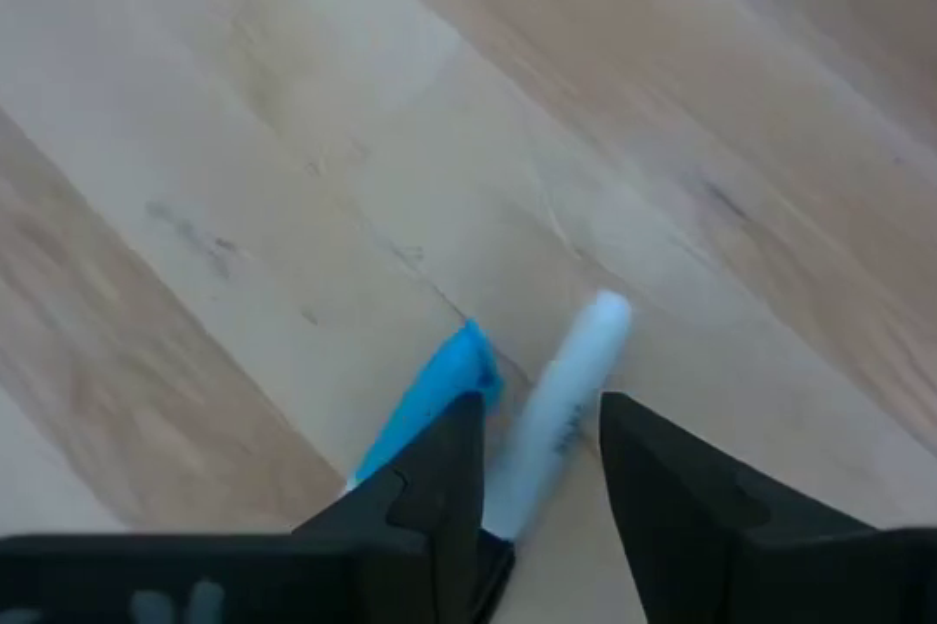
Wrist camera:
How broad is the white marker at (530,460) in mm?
11

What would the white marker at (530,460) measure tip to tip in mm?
52

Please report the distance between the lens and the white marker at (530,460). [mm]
109

